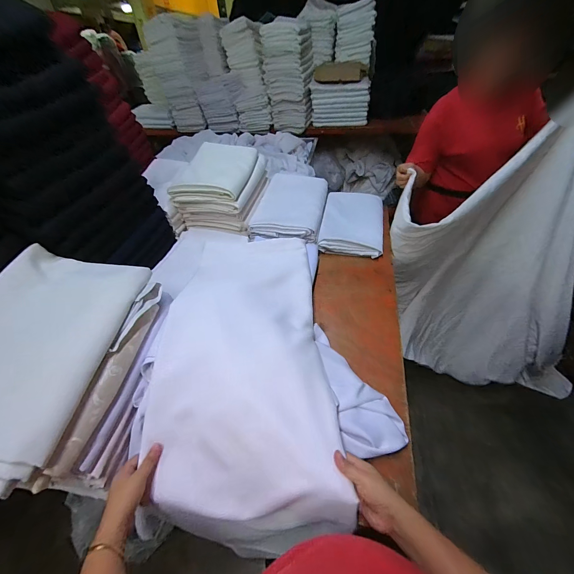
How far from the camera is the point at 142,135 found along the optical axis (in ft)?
4.081

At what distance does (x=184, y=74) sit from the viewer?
211.7 cm

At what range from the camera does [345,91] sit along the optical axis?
6.633 ft

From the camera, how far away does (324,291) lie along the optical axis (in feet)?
2.974

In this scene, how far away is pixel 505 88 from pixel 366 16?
156.2 cm

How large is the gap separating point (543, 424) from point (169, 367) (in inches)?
68.12

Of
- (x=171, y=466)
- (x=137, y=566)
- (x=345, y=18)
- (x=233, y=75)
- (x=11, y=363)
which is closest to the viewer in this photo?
(x=171, y=466)

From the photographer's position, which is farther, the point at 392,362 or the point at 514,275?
the point at 514,275

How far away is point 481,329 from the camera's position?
1285 mm

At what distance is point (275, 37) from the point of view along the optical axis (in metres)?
1.822

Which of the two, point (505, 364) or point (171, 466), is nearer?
point (171, 466)

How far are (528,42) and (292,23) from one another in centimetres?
144.1

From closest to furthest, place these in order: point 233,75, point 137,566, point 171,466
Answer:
1. point 171,466
2. point 137,566
3. point 233,75

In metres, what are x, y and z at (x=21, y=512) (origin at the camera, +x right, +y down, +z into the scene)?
(-1.152, 0.977, 1.208)

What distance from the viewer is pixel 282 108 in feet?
6.918

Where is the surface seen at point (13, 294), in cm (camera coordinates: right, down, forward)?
(-59.3, 1.5, 60.3)

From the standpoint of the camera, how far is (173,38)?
79.96 inches

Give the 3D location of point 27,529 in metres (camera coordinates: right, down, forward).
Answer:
(-1.104, 1.032, 1.186)

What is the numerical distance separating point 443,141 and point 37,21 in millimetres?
1249

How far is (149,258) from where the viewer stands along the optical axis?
94.2 cm

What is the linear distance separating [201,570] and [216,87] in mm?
2958

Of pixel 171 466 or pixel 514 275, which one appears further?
pixel 514 275

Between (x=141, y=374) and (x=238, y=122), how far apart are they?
2.226m
